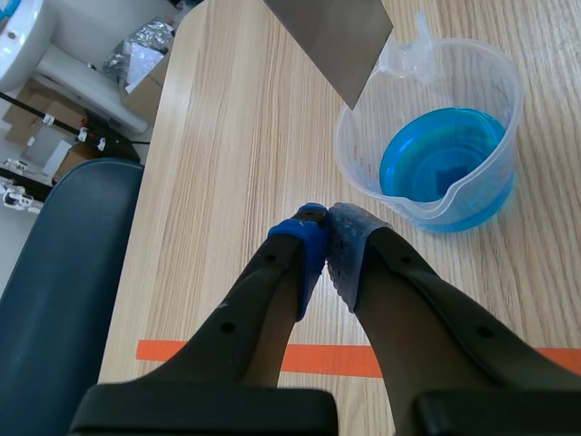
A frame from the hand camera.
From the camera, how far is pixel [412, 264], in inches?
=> 3.5 inches
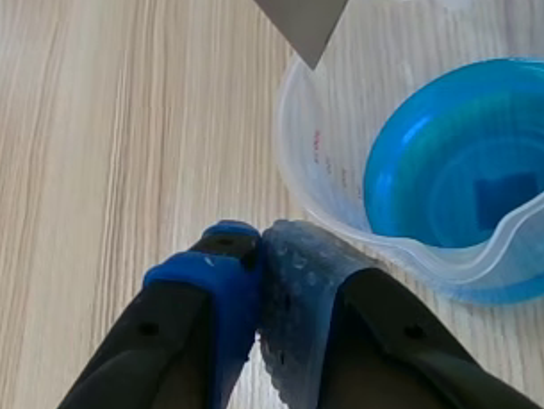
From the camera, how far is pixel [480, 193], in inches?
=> 10.1 inches
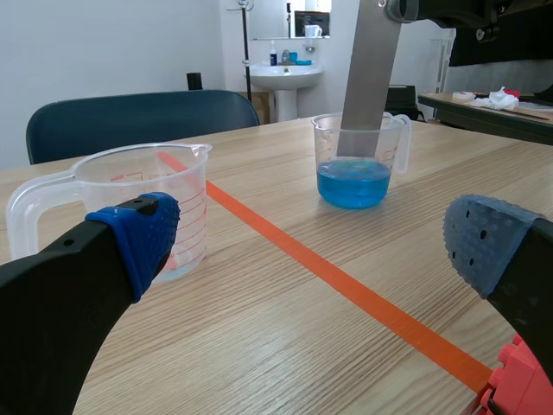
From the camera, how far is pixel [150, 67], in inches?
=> 85.0 inches
